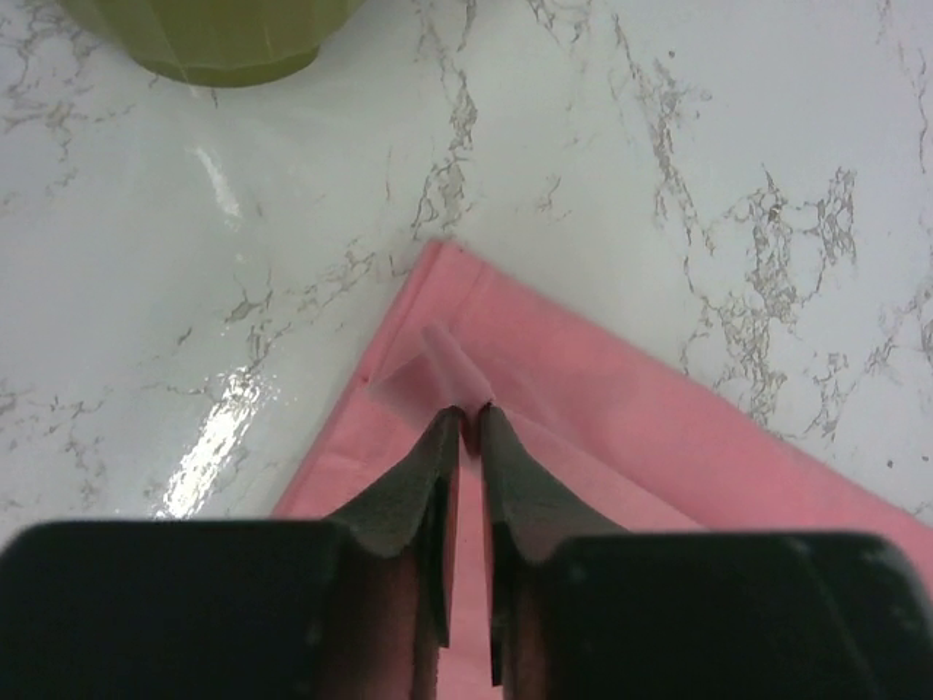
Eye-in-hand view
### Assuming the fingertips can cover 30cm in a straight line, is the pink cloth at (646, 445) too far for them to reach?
Nope

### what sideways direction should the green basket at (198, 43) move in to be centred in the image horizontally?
Right

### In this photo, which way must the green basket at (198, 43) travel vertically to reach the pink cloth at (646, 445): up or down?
Down

